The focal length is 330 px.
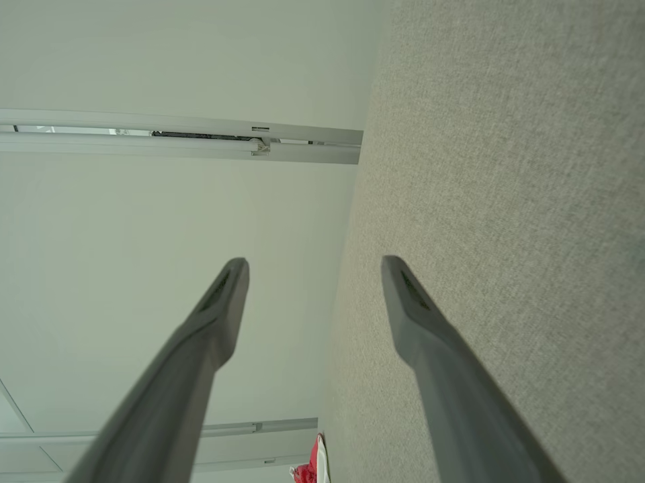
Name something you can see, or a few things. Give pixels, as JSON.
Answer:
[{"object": "garment", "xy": [310, 466]}]

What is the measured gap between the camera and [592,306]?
131mm

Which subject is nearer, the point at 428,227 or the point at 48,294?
the point at 428,227

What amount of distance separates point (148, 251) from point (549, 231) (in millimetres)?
809

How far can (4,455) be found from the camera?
104.7 centimetres

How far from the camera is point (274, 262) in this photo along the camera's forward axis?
2.772 ft

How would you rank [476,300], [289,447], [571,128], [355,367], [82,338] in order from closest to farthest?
[571,128], [476,300], [355,367], [82,338], [289,447]

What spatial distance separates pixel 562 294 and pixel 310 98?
24.53 inches

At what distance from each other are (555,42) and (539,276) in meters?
0.102

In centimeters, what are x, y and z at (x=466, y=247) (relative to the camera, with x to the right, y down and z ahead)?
(8.4, 0.3, 19.8)

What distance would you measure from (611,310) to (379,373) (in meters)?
0.224

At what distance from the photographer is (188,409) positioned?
6.3 centimetres

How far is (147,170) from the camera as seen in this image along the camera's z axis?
2.214 feet

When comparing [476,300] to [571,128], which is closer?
[571,128]

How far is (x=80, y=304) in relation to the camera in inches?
31.77

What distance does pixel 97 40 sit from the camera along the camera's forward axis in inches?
21.50

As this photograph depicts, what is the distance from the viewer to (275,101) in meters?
0.657

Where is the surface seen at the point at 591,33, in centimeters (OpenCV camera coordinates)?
(10.4, -8.1, 12.8)
